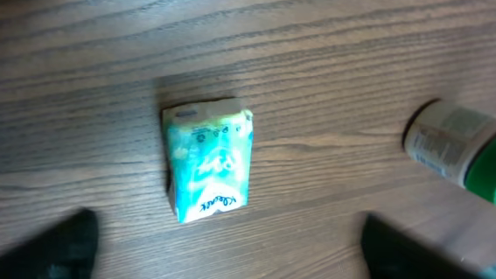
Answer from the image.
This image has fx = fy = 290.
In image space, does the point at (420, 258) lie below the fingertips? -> Yes.
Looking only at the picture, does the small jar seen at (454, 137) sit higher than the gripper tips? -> Yes.
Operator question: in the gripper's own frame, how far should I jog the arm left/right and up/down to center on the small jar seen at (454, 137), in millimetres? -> Shift 201 mm right and 49 mm down.
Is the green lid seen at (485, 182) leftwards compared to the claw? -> No
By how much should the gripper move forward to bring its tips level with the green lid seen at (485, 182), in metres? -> Approximately 0.11 m.
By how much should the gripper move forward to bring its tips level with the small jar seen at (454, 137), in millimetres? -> Roughly 146 mm.
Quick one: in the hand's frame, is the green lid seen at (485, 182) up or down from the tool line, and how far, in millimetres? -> Go 73 mm down.
